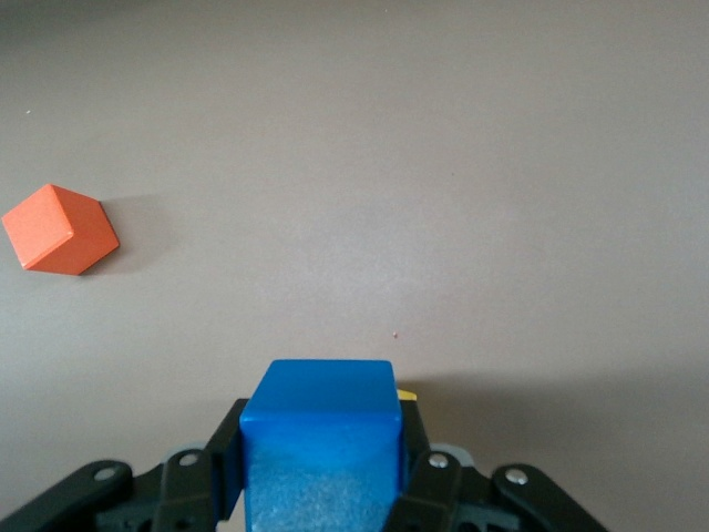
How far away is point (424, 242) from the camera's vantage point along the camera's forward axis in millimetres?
314

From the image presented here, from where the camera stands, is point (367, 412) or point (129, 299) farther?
point (129, 299)

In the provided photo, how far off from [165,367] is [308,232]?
0.158 metres

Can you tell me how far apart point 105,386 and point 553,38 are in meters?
0.444

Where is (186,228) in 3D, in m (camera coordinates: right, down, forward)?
(-0.141, -0.032, 0.353)

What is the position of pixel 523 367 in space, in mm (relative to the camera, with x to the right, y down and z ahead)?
(113, 68, 291)

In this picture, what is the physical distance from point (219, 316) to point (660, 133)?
34.7cm

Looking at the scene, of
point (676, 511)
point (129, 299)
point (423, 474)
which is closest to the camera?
point (423, 474)

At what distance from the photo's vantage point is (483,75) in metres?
0.321

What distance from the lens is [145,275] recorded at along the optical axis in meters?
0.355

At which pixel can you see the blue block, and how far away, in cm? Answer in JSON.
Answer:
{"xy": [321, 443], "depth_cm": 14.3}

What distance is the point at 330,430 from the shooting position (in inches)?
5.61

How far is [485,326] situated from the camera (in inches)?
11.78

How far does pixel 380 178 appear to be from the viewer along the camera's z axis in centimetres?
32.7

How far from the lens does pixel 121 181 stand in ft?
1.218

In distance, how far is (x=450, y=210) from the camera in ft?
1.029

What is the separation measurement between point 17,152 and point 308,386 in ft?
1.346

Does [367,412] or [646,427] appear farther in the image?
[646,427]
